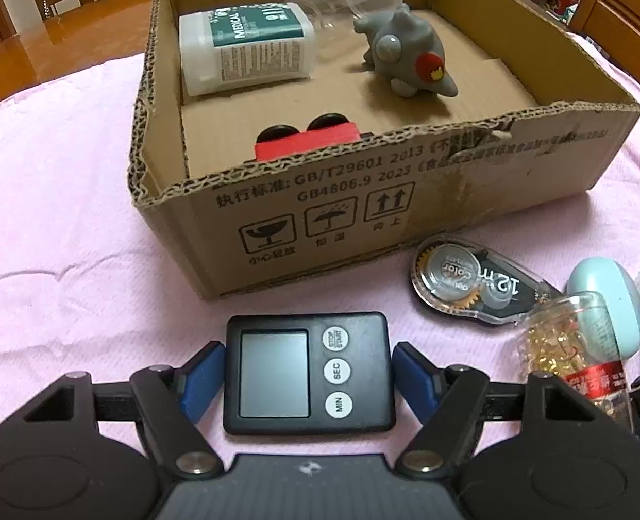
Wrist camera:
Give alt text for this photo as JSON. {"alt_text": "A black robot gripper with blue pads around a small digital timer on a pink cloth, in front of an open cardboard box with a grey toy and a white bottle inside."}
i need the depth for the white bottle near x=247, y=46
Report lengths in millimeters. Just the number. 199
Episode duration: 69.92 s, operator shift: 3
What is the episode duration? The episode duration is 69.92 s.
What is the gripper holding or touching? The gripper's blue-padded fingers are on either side of a black digital timer, and seem to be touching or nearly touching it.
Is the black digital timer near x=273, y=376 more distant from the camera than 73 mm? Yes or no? yes
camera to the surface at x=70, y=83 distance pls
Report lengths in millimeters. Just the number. 271
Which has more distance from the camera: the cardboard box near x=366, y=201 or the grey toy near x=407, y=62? grey toy
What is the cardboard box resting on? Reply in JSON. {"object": "cardboard box", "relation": "on", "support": "pink cloth"}
